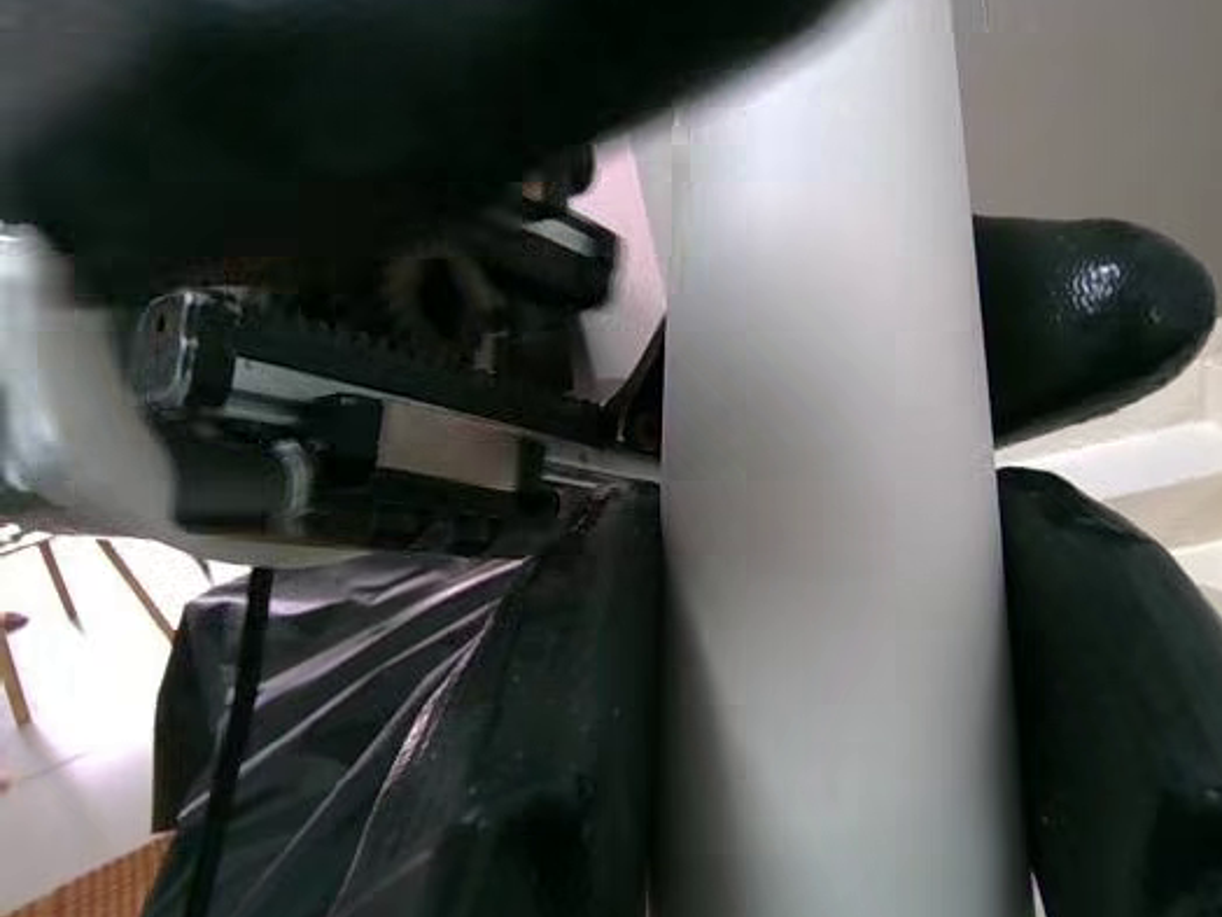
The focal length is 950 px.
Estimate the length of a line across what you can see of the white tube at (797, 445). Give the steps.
True span ≈ 2.9 cm
Edges: (668, 445), (989, 445)
Apparent span = 989 - 668 = 321 px
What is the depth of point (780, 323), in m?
0.080
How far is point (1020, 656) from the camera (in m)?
0.078
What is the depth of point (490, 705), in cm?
6.3
